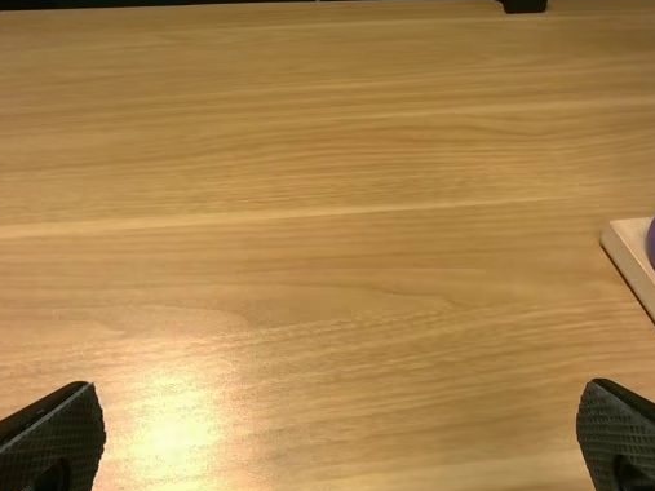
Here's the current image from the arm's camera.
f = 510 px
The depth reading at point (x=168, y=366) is 237 mm.
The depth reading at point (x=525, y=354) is 241 mm.
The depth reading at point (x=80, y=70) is 442 mm.
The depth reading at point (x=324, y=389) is 229 mm.
